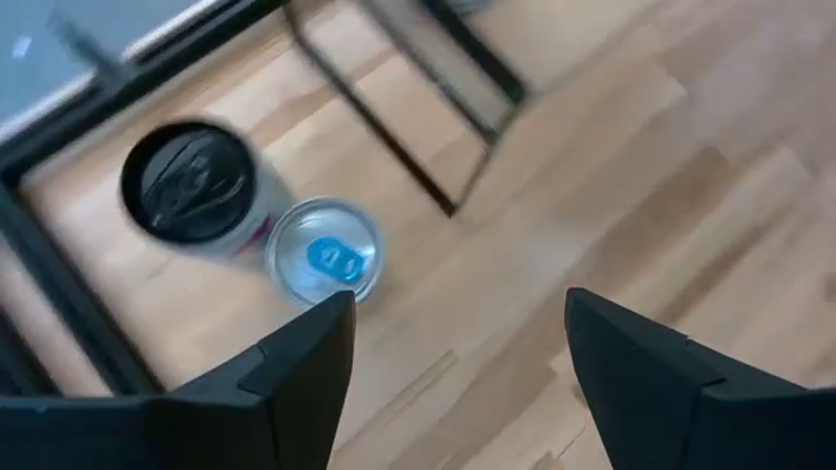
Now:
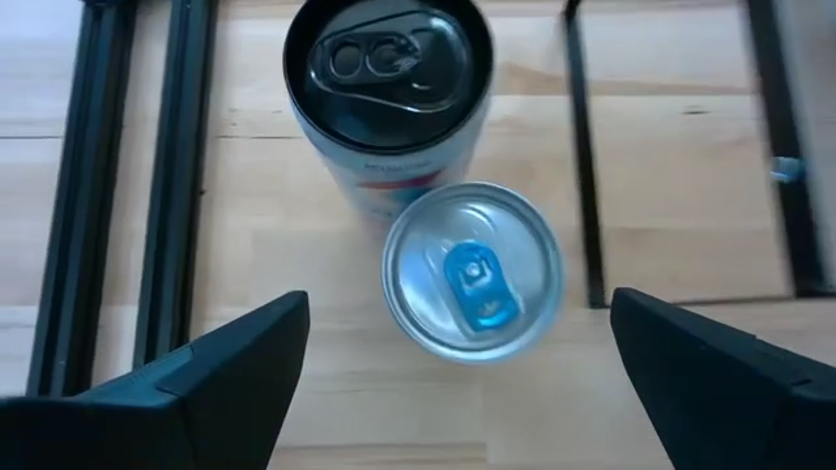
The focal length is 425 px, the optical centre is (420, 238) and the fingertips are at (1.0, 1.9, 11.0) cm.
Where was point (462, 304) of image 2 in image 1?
[333, 276]
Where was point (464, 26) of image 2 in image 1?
[219, 133]
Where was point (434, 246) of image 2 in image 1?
[297, 257]
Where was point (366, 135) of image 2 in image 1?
[213, 227]
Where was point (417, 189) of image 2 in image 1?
[265, 235]
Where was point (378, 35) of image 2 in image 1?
[174, 174]
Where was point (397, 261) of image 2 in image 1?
[284, 280]
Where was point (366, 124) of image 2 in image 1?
[209, 222]
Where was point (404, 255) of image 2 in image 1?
[285, 274]
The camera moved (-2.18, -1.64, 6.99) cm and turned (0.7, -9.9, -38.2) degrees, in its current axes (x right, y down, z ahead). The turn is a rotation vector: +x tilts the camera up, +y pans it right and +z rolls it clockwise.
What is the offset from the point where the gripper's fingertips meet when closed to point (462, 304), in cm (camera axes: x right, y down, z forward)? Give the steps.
In image 1: (333, 276)
Lens distortion: small
With the camera's turn undone = (333, 276) rotated by (-0.7, 9.9, 38.2) degrees = (396, 243)
Parallax in x = 396 - 462 = -66 px
Pixels from centre = 396 - 420 = -24 px
Depth = (focal length × move right - pixels from centre × move ahead) / parallax = (425 × (-2.18) - (-24) × 6.99) / (-66) = (-926.5 - (-167.76)) / (-66) = -758.74 / (-66) = 11.5 cm
Right of the camera = (x - centre x) × depth / focal length = (462 - 420) × 11.5 / 425 = 1.1 cm
Down from the camera = (y - centre y) × depth / focal length = (304 - 238) × 11.5 / 425 = 1.8 cm
Offset = (right, down, depth) - fingertips = (1.1, 1.8, 11.5) - (1.0, 1.9, 11.0) = (0.1, -0.1, 0.5) cm
Is that point where the fingertips would close? maybe
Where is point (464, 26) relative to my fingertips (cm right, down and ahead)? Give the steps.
In image 1: (219, 133)
Lens distortion: small
With the camera's turn undone = (219, 133) rotated by (-0.7, 9.9, 38.2) degrees = (397, 69)
Parallax in x = 397 - 464 = -67 px
Pixels from centre = 397 - 420 = -23 px
Depth = (focal length × move right - pixels from centre × move ahead) / parallax = (425 × (-2.18) - (-23) × 6.99) / (-67) = (-926.5 - (-160.77)) / (-67) = -765.73 / (-67) = 11.4 cm
Right of the camera = (x - centre x) × depth / focal length = (464 - 420) × 11.4 / 425 = 1.2 cm
Down from the camera = (y - centre y) × depth / focal length = (26 - 238) × 11.4 / 425 = -5.7 cm
Offset = (right, down, depth) - fingertips = (1.2, -5.7, 11.4) - (1.0, 1.9, 11.0) = (0.2, -7.6, 0.4) cm
Is that point where the fingertips would close? no
